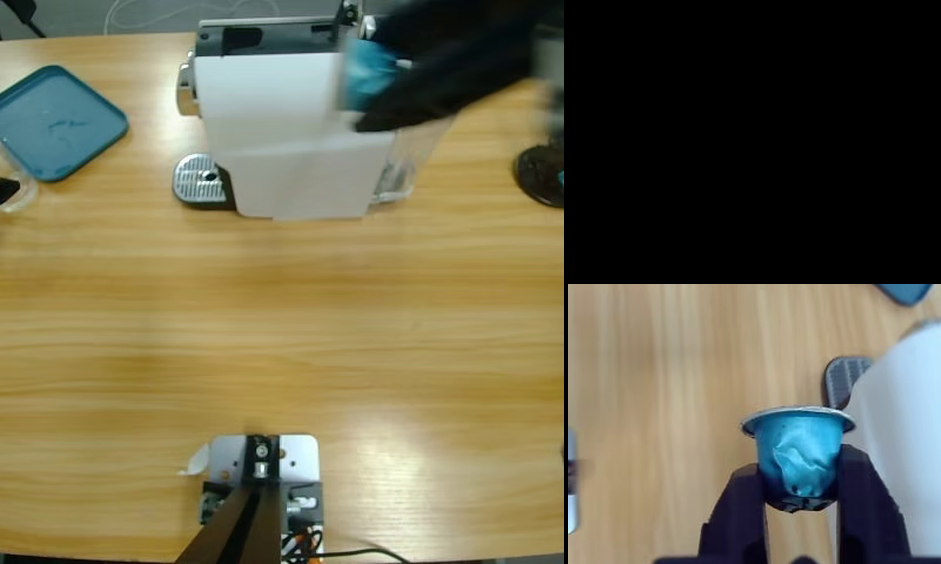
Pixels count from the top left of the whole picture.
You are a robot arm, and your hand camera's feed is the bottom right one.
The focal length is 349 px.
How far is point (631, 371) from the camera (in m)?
0.40
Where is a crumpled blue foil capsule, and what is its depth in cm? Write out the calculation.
Position in the image: (797, 456)
Edge pixels: (796, 408), (802, 509)
Span in pixels = sqrt((802 - 796)**2 + (509 - 408)**2) = 101 px
Actual span ~ 3.1 cm
Depth = focal length * actual span / span in pixels = 349 * 3.1 / 101 = 10.7 cm
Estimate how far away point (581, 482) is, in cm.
36.2
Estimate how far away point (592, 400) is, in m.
0.38
